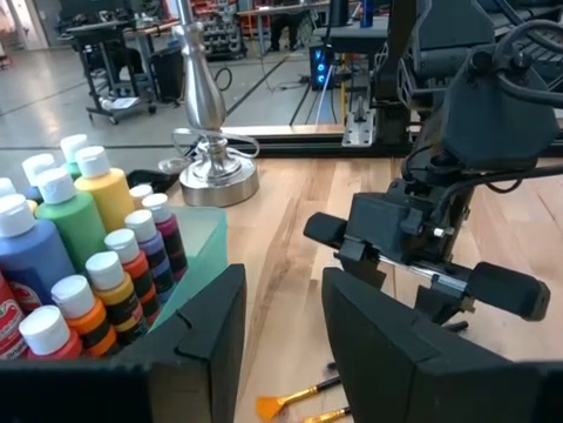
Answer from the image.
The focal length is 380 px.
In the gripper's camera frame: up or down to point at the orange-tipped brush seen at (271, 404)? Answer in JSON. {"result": "down"}
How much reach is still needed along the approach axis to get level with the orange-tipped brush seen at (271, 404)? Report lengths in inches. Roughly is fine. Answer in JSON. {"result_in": 5}
